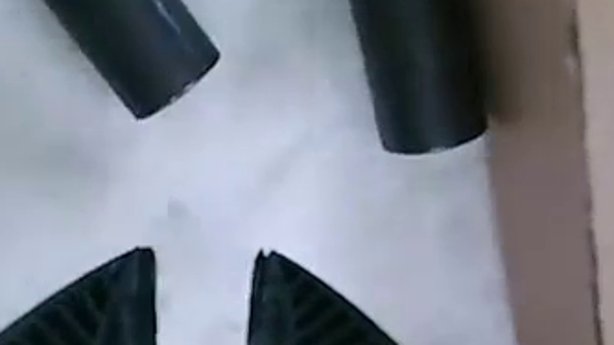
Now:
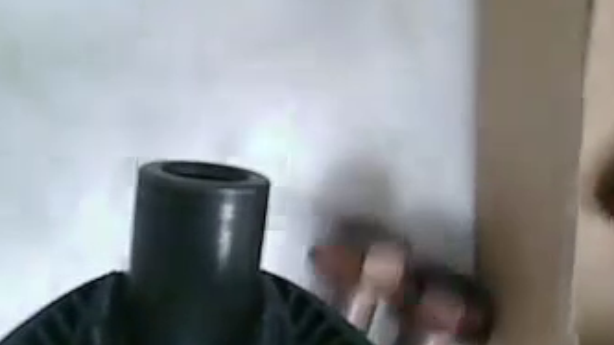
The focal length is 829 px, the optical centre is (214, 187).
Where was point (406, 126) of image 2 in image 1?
[461, 316]
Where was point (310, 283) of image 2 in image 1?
out of view
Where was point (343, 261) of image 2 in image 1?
out of view
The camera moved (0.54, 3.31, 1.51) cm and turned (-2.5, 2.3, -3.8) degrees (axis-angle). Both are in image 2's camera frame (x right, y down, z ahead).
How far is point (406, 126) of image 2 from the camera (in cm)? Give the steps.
Same point in image 1: (461, 316)
Lens distortion: small
With the camera's turn undone = (461, 316) rotated by (2.5, -2.3, 3.8) degrees = (416, 293)
Shift in y = 293 - 126 = 167 px
Pixels from centre = 293 - 187 = 106 px
Depth = (focal length * move down - pixels from centre * move ahead) / shift = (829 * 3.31 - 106 * 1.51) / 167 = (2743.99 - 160.06) / 167 = 2583.93 / 167 = 15.5 cm
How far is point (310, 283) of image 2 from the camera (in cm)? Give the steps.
Same point in image 1: out of view, so can't triangulate
Depth by eye ≈ 16.2 cm
